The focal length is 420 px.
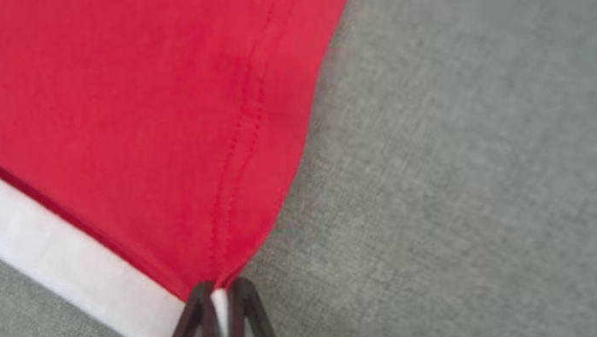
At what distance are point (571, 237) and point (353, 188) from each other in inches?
2.51

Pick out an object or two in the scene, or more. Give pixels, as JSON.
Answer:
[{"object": "shorts", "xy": [55, 66]}]

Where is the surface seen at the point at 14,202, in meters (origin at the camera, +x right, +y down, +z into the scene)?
(-0.098, 0.010, 0.132)

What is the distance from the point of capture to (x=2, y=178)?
13.7 centimetres

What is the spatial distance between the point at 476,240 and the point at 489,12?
0.07 metres

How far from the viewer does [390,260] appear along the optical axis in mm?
133

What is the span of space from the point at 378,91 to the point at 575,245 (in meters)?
0.07

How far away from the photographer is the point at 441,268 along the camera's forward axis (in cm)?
13.3

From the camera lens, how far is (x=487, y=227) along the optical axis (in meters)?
0.14

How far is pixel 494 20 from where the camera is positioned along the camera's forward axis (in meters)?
0.14

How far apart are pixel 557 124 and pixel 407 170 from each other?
0.04m

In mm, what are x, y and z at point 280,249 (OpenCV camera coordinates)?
(-5, 25, 132)

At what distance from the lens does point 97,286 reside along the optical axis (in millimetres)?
120

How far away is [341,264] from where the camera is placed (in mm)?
132

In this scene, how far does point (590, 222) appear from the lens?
0.14 meters
